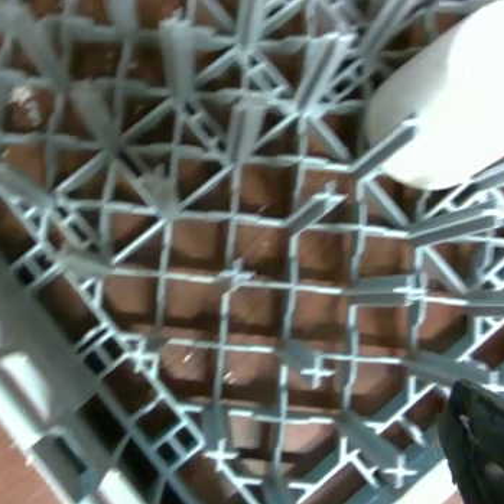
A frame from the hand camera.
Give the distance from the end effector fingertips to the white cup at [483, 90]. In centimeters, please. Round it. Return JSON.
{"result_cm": 18}
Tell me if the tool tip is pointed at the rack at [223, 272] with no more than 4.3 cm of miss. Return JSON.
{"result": false}
